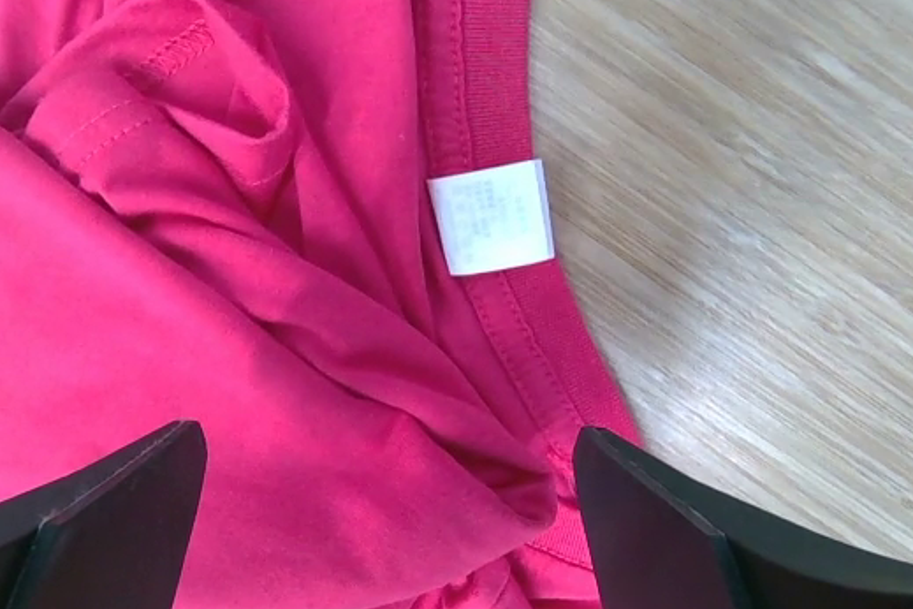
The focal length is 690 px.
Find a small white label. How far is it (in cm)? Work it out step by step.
Pixel: (493, 212)
Edge pixels: (440, 230), (547, 209)
Apparent span = sqrt((547 - 440)^2 + (230 - 209)^2) = 109 px
Physical span ≈ 2.7 cm
Distance from the camera = focal length * physical span / apparent span = 690 * 2.7 / 109 = 17.1 cm
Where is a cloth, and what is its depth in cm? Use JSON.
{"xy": [153, 150], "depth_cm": 16.9}
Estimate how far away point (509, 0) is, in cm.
16.2
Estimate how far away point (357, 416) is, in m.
0.17
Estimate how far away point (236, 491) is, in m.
0.18
